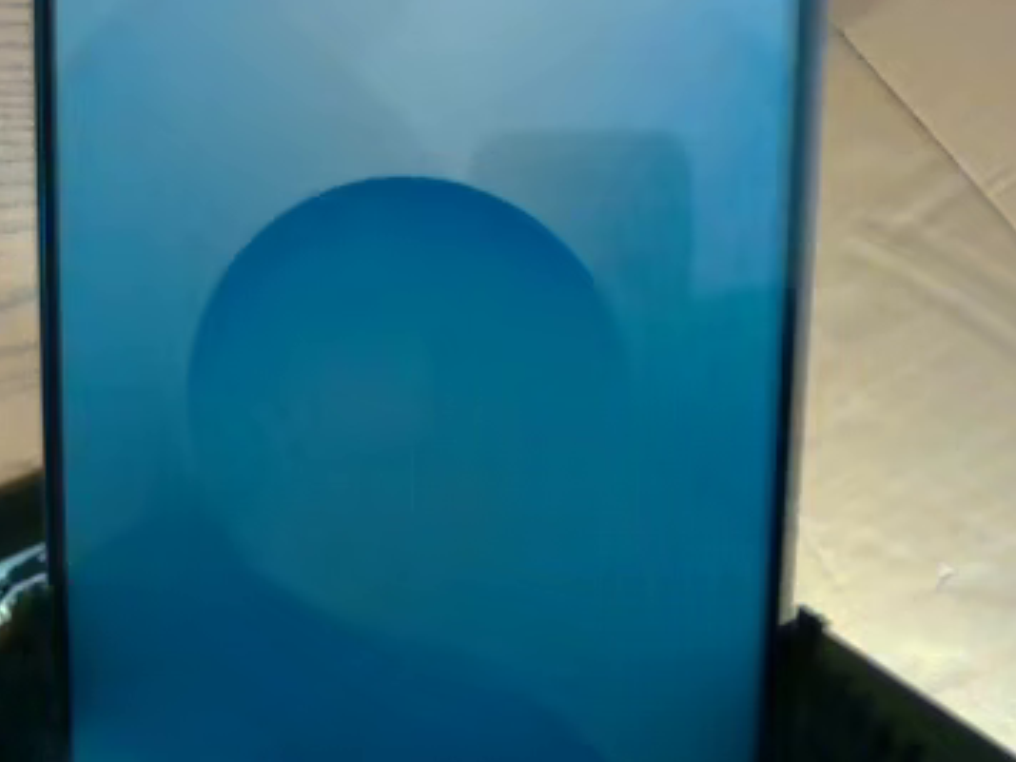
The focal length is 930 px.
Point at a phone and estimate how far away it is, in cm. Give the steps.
Pixel: (426, 98)
Opposite edges: (44, 366), (797, 366)
Span in the image = 797 - 44 = 753 px
Physical span ~ 6.8 cm
Depth = focal length * physical span / span in the image = 930 * 6.8 / 753 = 8.4 cm
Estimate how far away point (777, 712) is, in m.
0.087
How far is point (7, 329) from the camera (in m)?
0.296
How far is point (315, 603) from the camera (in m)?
0.087
